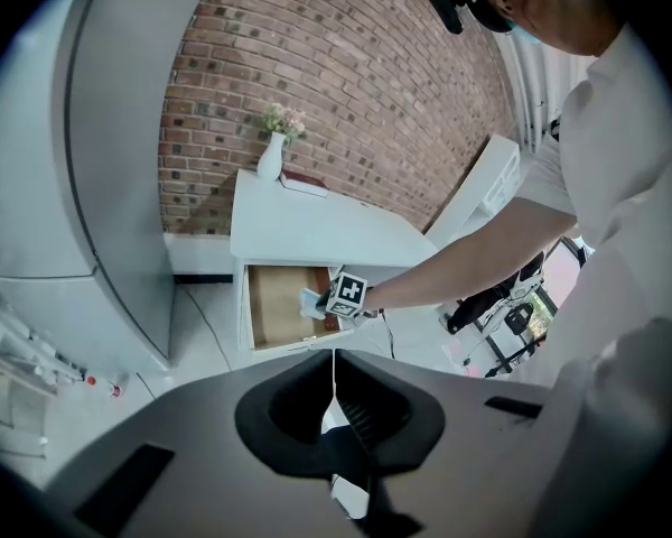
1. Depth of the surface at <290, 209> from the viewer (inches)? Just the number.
23.5
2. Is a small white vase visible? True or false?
true
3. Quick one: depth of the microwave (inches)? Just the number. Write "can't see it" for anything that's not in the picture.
can't see it
